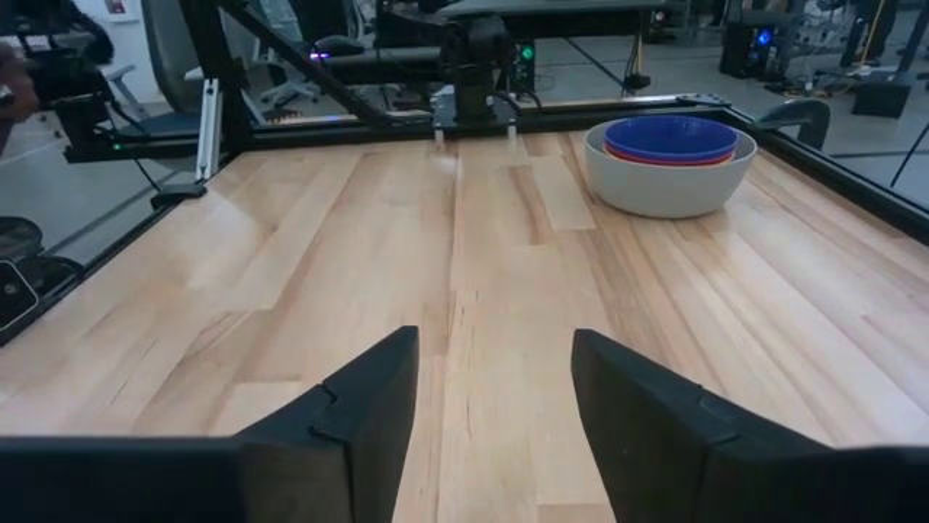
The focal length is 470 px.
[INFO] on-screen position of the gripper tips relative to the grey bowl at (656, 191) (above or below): Below
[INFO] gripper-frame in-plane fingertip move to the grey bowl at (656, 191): Right: 168 millimeters, down: 33 millimeters
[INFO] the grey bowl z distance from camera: 430 millimeters
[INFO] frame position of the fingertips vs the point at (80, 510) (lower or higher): Higher
